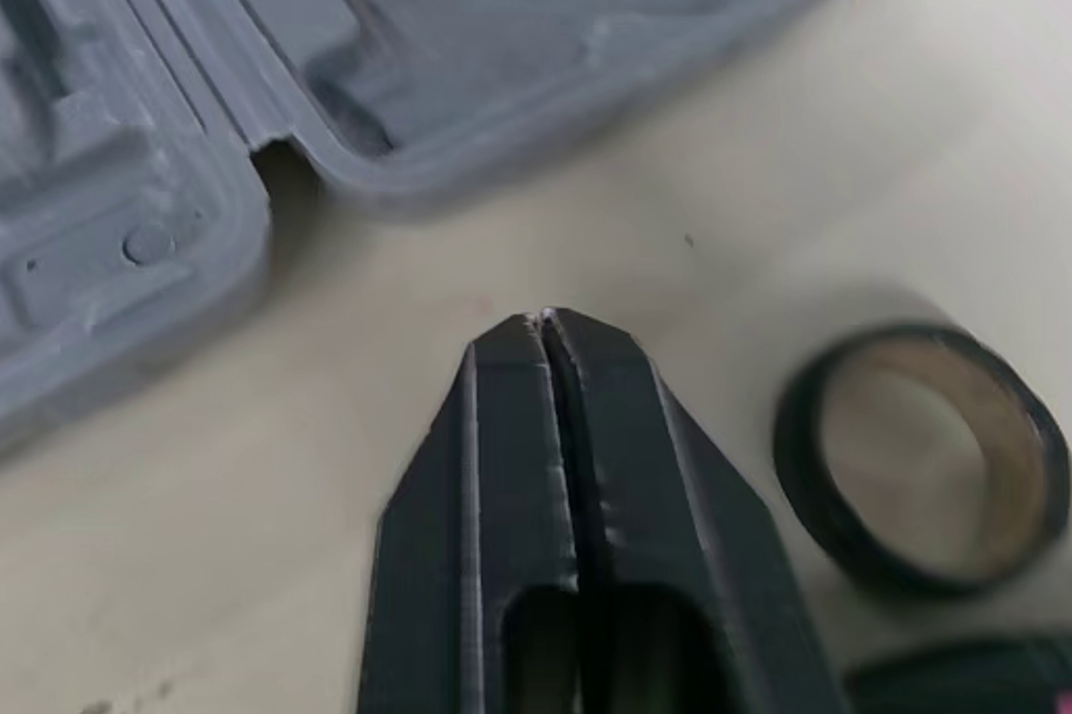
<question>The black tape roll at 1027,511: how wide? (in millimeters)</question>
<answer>40</answer>
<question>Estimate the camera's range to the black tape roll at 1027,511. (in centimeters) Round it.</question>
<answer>12</answer>
